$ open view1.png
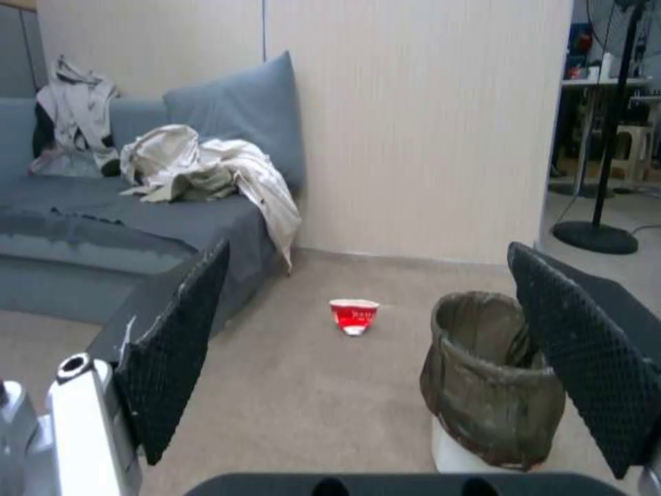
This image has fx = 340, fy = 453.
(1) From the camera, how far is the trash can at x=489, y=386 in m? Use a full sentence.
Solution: Seen from the camera, the trash can at x=489, y=386 lies at a depth of 0.5 m.
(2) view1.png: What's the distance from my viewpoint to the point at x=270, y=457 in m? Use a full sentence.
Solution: The z-distance from the camera to the point at x=270, y=457 is 0.7 m.
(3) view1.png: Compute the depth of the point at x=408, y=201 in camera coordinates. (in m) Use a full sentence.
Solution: The point at x=408, y=201 sits 1.6 m from the camera.
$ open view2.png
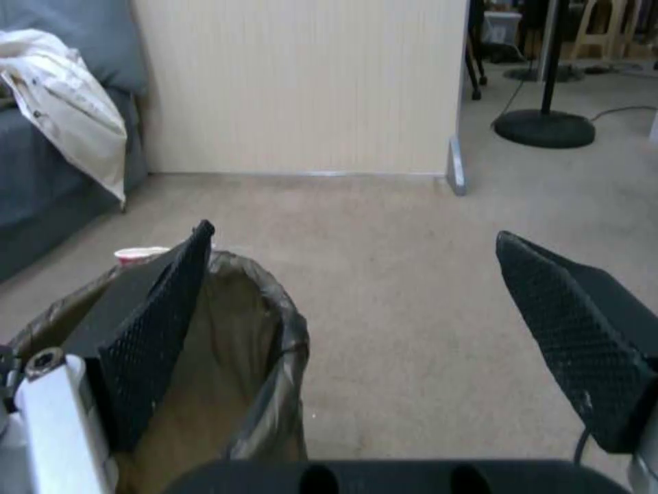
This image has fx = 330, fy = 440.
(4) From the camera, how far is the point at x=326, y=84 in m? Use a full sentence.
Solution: The z-distance from the camera to the point at x=326, y=84 is 1.2 m.
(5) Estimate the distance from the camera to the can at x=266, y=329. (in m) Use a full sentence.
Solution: From the lens, the can at x=266, y=329 is about 0.4 m away.
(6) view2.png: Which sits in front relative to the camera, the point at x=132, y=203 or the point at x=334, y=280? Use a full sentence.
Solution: Looking at the point at x=132, y=203 and the point at x=334, y=280, what sits nearer the lens is the point at x=334, y=280.
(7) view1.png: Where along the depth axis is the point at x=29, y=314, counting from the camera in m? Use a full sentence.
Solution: The point at x=29, y=314 is at a depth of 1.2 m.
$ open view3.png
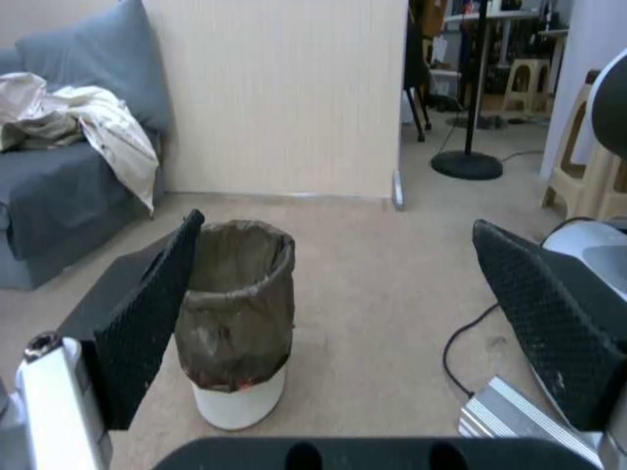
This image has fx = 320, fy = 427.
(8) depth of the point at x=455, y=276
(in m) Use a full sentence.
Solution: From the lens, the point at x=455, y=276 is about 1.0 m away.
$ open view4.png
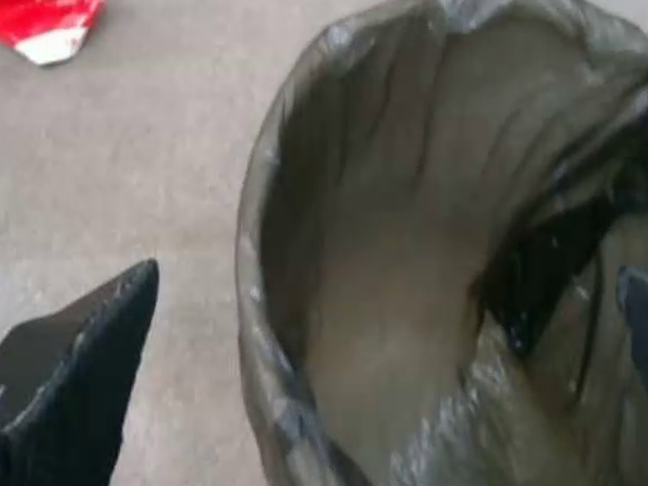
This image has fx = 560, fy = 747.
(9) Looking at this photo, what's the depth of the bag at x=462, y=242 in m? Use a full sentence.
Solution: Judging by eye, the bag at x=462, y=242 is 0.4 m from the camera.
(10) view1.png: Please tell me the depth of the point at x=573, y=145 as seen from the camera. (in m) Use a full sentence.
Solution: Judging by eye, the point at x=573, y=145 is 3.4 m from the camera.
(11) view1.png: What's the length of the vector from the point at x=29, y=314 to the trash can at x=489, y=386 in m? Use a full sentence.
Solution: The point at x=29, y=314 and the trash can at x=489, y=386 sit about 1.5 m from each other.
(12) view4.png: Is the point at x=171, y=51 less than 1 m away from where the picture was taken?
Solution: Yes.
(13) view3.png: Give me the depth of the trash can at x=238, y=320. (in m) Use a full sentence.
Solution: The range from the camera to the trash can at x=238, y=320 is 0.5 m.
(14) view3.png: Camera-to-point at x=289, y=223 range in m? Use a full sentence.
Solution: Relative to the camera, the point at x=289, y=223 sits at a depth of 1.4 m.
